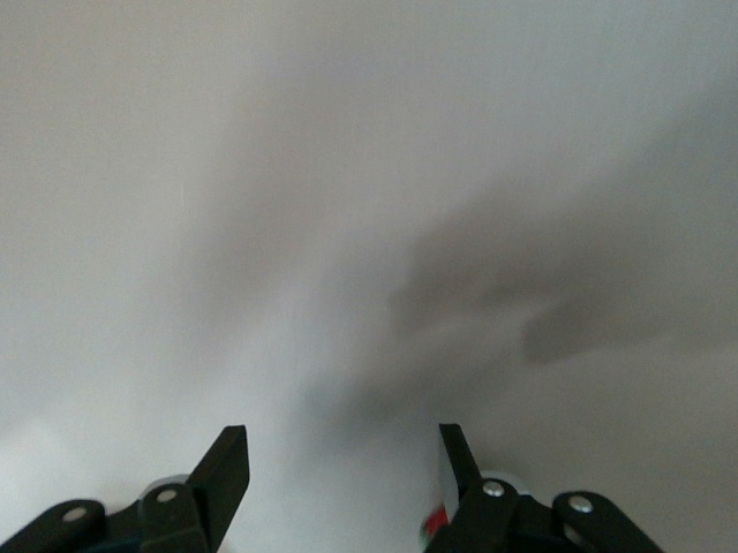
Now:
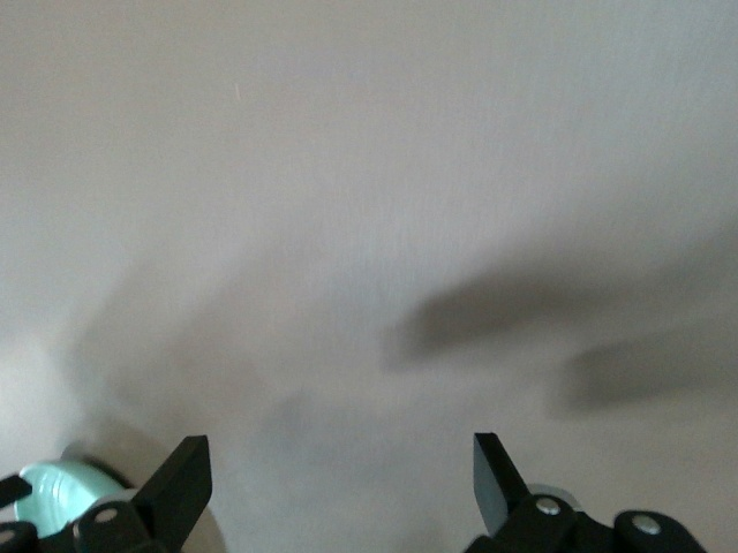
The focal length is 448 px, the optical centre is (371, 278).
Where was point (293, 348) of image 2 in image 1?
[273, 400]
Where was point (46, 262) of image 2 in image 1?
[42, 359]
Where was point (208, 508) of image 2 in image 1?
[228, 548]
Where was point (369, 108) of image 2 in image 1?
[293, 204]
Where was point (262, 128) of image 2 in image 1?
[211, 228]
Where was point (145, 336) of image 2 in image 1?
[145, 410]
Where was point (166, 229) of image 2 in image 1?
[146, 318]
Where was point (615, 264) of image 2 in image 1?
[501, 300]
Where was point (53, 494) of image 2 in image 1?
out of view
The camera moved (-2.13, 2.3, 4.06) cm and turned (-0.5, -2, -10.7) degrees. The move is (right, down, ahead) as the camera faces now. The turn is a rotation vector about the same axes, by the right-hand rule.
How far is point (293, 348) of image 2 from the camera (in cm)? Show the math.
In image 1: (273, 400)
Lens distortion: small
With the camera's turn undone = (273, 400) rotated by (0.5, 2, 10.7) degrees = (269, 376)
Parallax in y = 376 - 348 = 28 px
Pixels from centre = 376 - 278 = 98 px
Depth = (focal length × move down - pixels from centre × move ahead) / parallax = (448 × 2.3 - 98 × 4.06) / 28 = (1030.4 - 397.88) / 28 = 632.52 / 28 = 22.6 cm
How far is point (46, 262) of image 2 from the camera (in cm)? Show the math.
In image 1: (42, 359)
Lens distortion: small
With the camera's turn undone = (42, 359) rotated by (0.5, 2, 10.7) degrees = (57, 294)
Parallax in y = 294 - 262 = 32 px
Pixels from centre = 294 - 278 = 16 px
Depth = (focal length × move down - pixels from centre × move ahead) / parallax = (448 × 2.3 - 16 × 4.06) / 32 = (1030.4 - 64.96) / 32 = 965.44 / 32 = 30.2 cm
